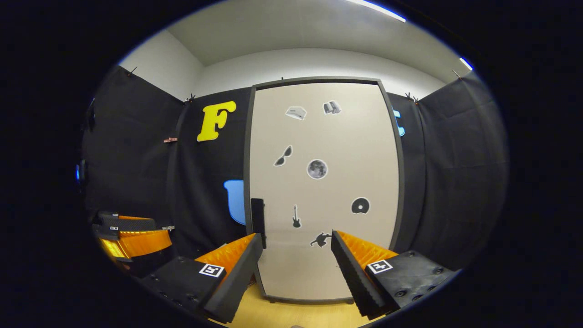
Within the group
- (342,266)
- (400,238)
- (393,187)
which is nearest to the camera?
(342,266)

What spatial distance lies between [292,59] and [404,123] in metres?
1.211

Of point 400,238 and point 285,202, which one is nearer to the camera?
point 285,202

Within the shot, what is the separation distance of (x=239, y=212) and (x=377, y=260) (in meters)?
0.760

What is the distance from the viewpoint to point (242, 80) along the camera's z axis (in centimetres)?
105.4

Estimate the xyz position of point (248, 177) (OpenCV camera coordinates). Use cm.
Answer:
(-10.7, 2.7, 34.6)

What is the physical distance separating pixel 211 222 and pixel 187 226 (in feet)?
0.850

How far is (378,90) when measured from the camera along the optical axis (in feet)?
0.999

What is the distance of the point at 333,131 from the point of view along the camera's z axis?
320 millimetres

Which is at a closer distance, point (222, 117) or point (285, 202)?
point (285, 202)

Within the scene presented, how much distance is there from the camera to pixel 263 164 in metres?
0.343

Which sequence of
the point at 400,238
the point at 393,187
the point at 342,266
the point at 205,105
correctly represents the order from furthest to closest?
the point at 205,105 > the point at 400,238 > the point at 393,187 > the point at 342,266

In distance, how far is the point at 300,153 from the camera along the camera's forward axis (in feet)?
1.079

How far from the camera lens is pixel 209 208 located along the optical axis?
0.798 m

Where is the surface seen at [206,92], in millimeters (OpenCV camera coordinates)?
(-825, -817, 1051)

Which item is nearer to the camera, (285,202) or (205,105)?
(285,202)

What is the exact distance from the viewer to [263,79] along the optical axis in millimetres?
1038

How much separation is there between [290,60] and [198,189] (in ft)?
4.964

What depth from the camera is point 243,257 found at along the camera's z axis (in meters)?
0.091

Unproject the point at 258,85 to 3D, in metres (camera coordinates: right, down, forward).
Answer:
(-0.104, -0.292, 0.382)

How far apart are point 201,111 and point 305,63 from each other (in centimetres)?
105.4

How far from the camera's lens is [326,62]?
1.022 meters

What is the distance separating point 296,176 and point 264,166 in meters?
0.081
